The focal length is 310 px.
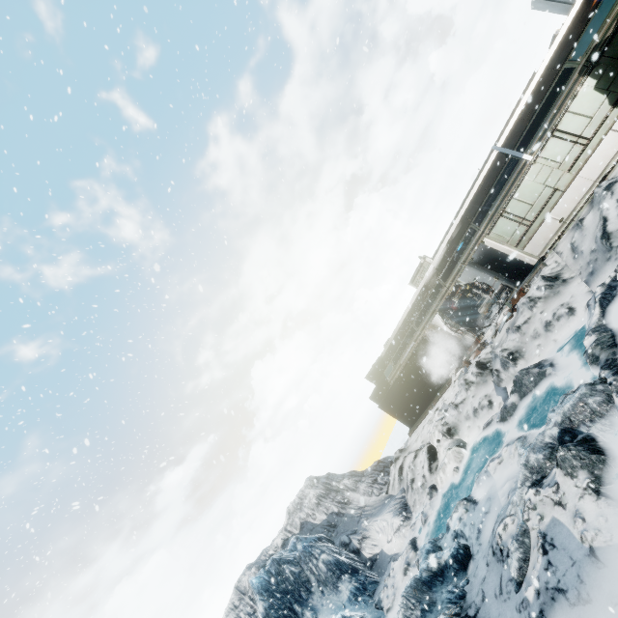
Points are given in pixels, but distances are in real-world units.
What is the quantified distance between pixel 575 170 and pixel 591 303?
268 inches

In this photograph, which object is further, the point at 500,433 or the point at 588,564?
the point at 500,433

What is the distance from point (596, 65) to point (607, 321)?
1037 centimetres

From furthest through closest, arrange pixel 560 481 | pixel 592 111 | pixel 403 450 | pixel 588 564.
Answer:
pixel 403 450 > pixel 592 111 > pixel 560 481 > pixel 588 564

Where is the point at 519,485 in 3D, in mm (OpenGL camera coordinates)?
(5475, -4594, -8055)

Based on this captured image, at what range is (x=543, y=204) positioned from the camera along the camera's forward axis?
562 inches

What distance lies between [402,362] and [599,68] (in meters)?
17.0

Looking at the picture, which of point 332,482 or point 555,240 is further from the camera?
point 332,482

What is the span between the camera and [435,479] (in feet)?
47.2

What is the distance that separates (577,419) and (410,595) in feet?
21.9

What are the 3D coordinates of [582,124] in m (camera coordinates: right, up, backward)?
(11.24, 7.59, -12.69)

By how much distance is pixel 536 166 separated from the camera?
13.9m

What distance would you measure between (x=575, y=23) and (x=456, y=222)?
9417 millimetres

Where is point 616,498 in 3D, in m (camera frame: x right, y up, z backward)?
(5.83, -3.60, -5.86)

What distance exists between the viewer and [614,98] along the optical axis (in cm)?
1200

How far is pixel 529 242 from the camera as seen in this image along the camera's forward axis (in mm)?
15094

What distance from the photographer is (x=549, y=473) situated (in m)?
7.45

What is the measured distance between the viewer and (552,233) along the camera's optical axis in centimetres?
1450

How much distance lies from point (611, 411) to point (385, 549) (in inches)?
526

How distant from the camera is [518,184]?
570 inches

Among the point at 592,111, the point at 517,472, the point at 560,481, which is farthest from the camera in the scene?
the point at 592,111

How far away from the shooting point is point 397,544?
15000 mm

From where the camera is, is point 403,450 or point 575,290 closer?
point 575,290
